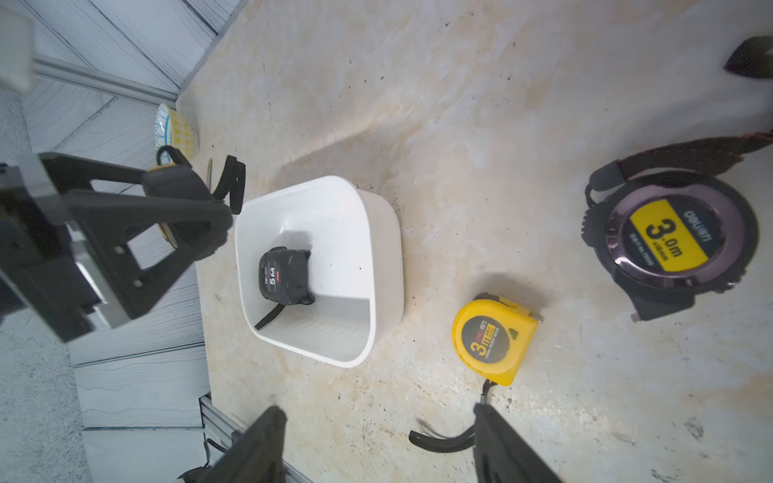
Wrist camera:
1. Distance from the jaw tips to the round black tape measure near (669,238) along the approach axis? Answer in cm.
6
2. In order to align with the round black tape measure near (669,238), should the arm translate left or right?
right
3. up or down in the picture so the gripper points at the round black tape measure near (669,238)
up
